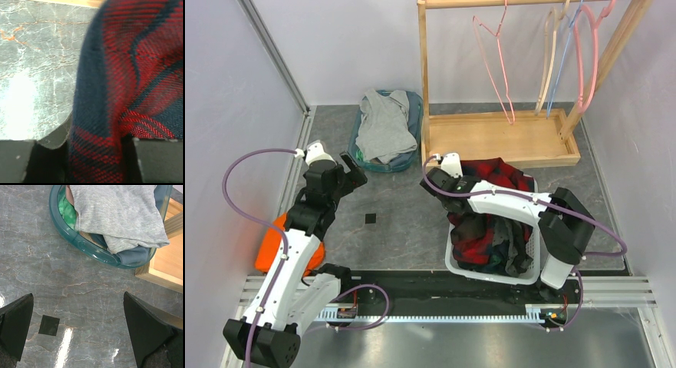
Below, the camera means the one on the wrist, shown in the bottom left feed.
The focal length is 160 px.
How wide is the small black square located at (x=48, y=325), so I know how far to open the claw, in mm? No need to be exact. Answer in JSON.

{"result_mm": 37}

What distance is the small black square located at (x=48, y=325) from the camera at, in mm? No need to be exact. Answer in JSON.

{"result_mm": 332}

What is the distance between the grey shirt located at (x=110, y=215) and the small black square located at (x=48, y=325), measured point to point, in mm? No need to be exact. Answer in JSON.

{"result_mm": 248}

